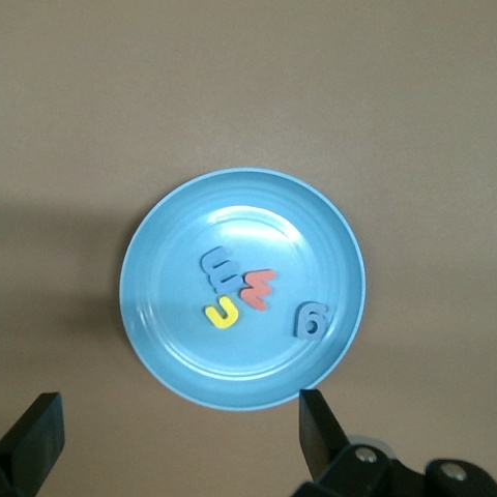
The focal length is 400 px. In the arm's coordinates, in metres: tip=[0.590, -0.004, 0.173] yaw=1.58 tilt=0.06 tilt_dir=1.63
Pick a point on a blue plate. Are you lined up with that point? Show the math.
Blue plate: pixel (175, 341)
Going straight down, the gripper lands at: (181, 299)
Error right in the image ~ -0.005 m
Error up in the image ~ -0.035 m
Image right, in the arm's axes = (cos(yaw), sin(yaw)) = (cos(1.58), sin(1.58)) = (-0.009, 1.000)
Image up, in the arm's axes = (-sin(yaw), cos(yaw)) = (-1.000, -0.009)
Move = error right * image right + error up * image up = -0.005 * (-0.009, 1.000) + (-0.035) * (-1.000, -0.009) = (0.035, -0.005) m
New position = tip + move = (0.590, -0.004) + (0.035, -0.005) = (0.625, -0.009) m
Length of the move = sqrt(0.035**2 + (-0.005)**2) = 0.035 m
Lined up (within 0.02 m)? 0.035 >= 0.02, so no
